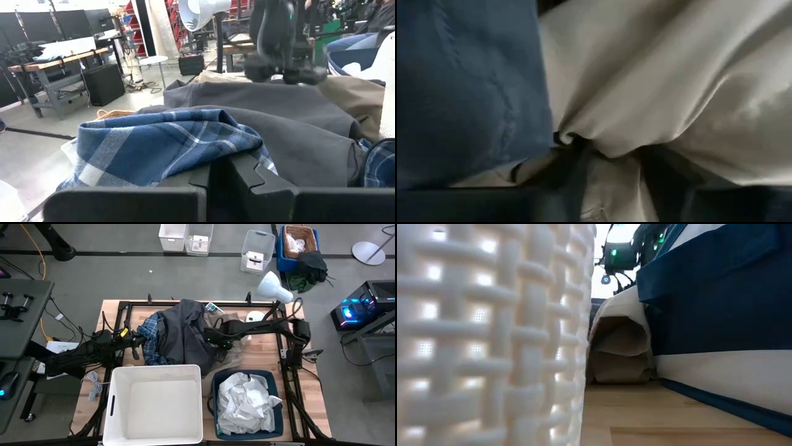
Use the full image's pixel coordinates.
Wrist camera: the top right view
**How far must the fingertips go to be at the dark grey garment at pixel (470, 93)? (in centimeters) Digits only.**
7.3

